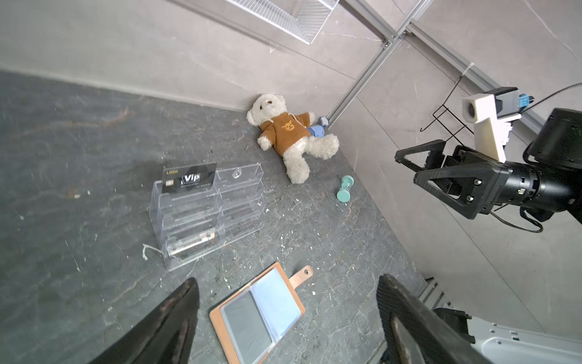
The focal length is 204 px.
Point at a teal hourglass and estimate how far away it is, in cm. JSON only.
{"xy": [345, 189], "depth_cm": 68.6}
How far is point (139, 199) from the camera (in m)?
0.38
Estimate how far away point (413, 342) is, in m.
0.08
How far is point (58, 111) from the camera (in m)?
0.39
